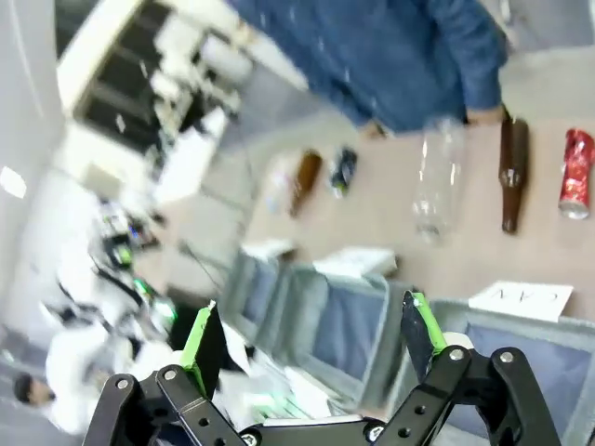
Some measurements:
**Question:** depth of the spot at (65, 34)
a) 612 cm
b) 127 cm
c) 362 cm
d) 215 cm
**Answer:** c) 362 cm

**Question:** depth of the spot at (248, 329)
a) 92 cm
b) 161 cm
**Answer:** a) 92 cm

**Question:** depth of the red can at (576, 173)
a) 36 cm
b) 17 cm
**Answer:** a) 36 cm

